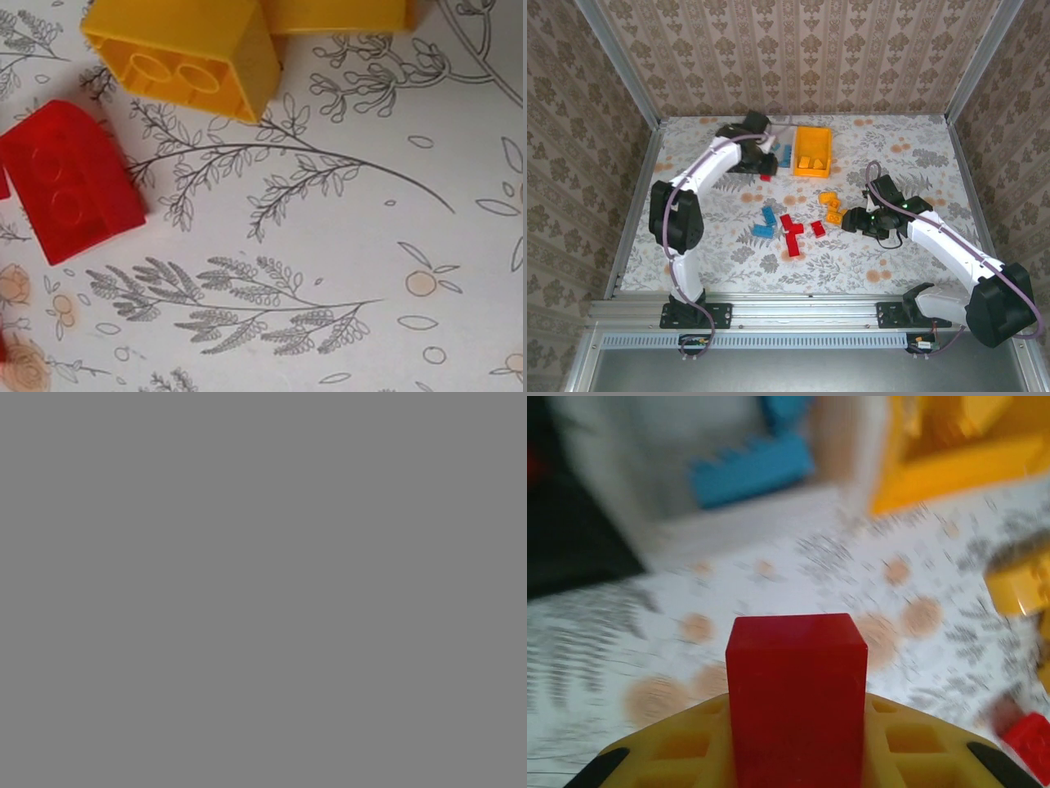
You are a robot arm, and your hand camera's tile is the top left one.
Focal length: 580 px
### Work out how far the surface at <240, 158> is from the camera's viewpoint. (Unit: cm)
18.6 cm, roughly.

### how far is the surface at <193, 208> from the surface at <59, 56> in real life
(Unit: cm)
Approximately 7.4 cm.

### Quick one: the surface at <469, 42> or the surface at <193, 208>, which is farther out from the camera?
The farther one is the surface at <193, 208>.

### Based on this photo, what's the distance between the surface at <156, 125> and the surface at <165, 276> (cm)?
About 5.4 cm apart.

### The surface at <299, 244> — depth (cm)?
Around 18.3 cm.

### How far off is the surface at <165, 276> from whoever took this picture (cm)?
Around 20.5 cm.

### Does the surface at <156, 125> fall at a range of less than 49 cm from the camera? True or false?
True.

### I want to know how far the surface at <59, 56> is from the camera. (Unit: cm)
The surface at <59, 56> sits about 20.8 cm away.

